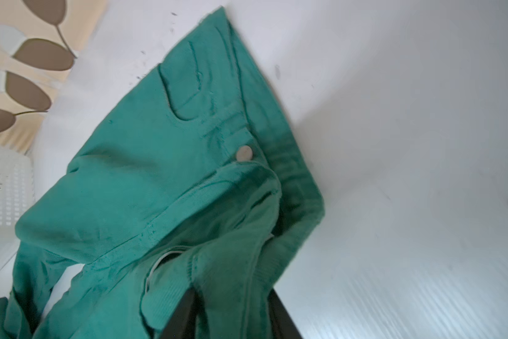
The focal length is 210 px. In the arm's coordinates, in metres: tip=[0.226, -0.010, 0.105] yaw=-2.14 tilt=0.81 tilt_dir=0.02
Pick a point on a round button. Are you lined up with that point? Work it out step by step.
Round button: at (244, 152)
Spot straight below the gripper: (225, 299)
Offset right in the image ≈ -0.026 m (measured in the arm's xy plane; from this camera angle, the point appears right of the landing spot)
Offset up in the image ≈ 0.090 m
Image right, in the arm's axes = (cos(yaw), sin(yaw)) = (cos(-2.14), sin(-2.14)) = (-0.539, -0.842)
Image up, in the arm's axes = (-sin(yaw), cos(yaw)) = (0.842, -0.539)
Move = offset right × image right + offset up × image up = -0.026 × (-0.539, -0.842) + 0.090 × (0.842, -0.539) = (0.090, -0.027) m
New position = tip + move = (0.226, -0.010) + (0.090, -0.027) = (0.316, -0.037) m
Length of the move = √(0.090² + (-0.027)²) = 0.094 m
Lined up (within 0.02 m)? 0.094 ≥ 0.02, so no
